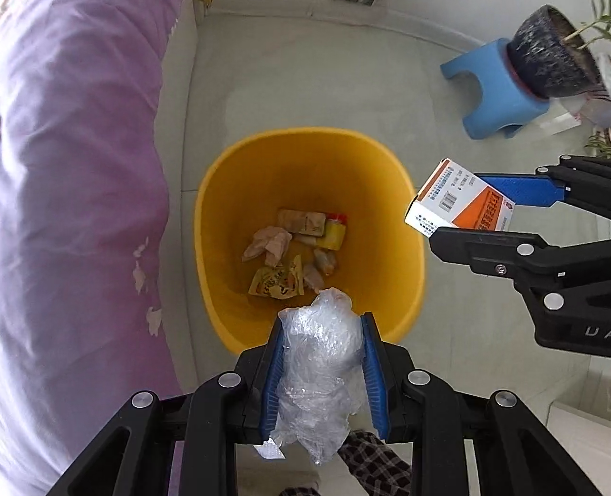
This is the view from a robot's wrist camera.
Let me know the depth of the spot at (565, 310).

Maybe 5.8 cm.

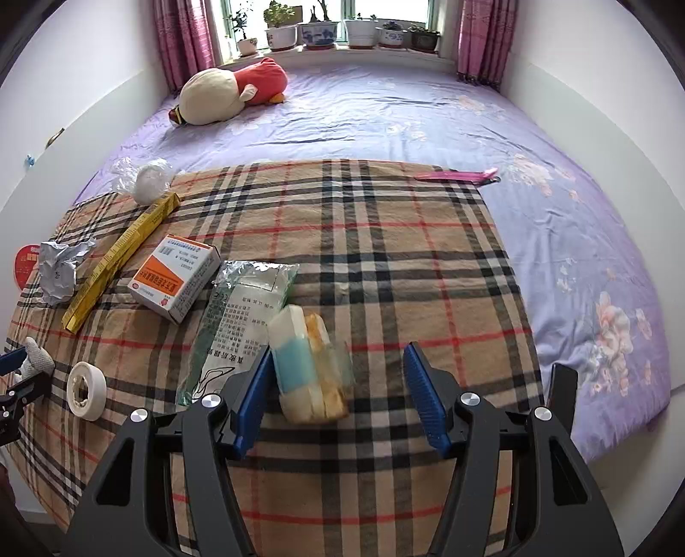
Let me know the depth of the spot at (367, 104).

Maybe 90.4 cm.

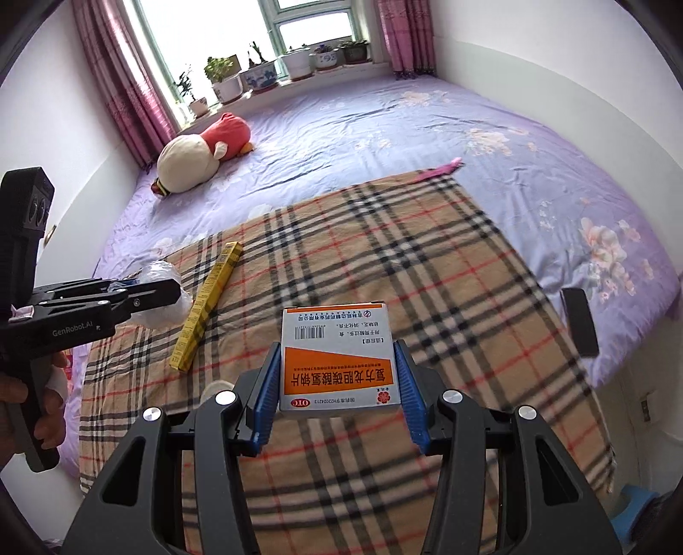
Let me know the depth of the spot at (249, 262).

Maybe 27.6 cm.

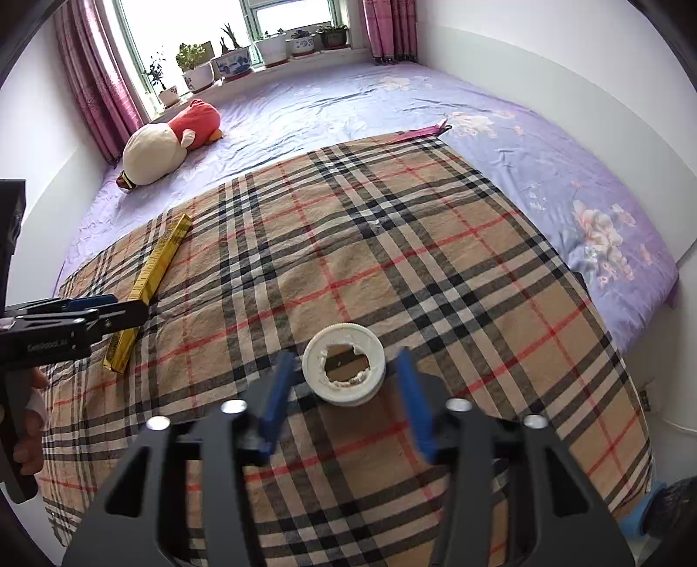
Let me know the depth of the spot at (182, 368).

Maybe 14.1 cm.

